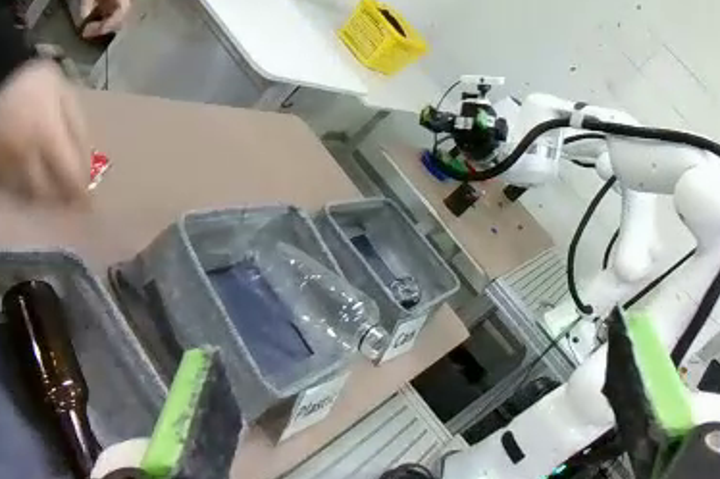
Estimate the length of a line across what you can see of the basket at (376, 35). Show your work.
Real size ≈ 29.4 cm
Opposite edges: (354, 12), (406, 64)
Size in pixels = √((406 − 354)² + (64 − 12)²) = 74 px
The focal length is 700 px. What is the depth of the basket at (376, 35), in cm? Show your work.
Distance from the camera = focal length × real size ÷ size in pixels = 700 × 29.4 ÷ 74 = 278.1 cm
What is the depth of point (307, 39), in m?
2.040
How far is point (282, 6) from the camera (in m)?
2.069
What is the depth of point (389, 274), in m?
1.272
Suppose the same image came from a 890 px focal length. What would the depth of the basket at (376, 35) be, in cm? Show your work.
Distance from the camera = focal length × real size ÷ size in pixels = 890 × 29.4 ÷ 74 = 353.6 cm
